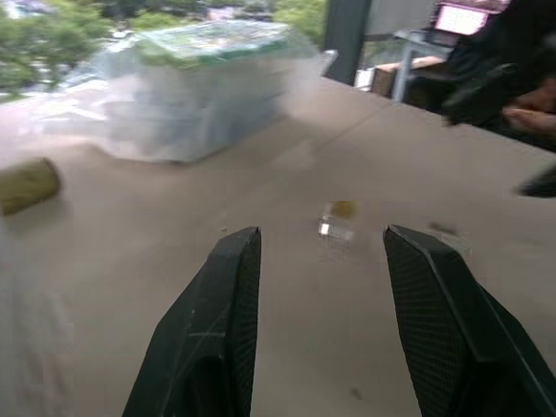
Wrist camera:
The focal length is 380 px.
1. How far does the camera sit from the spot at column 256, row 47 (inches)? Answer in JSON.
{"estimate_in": 17.4}
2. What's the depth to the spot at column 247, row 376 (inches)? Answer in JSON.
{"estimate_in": 2.8}
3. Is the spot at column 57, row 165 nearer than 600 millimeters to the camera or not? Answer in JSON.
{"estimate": true}
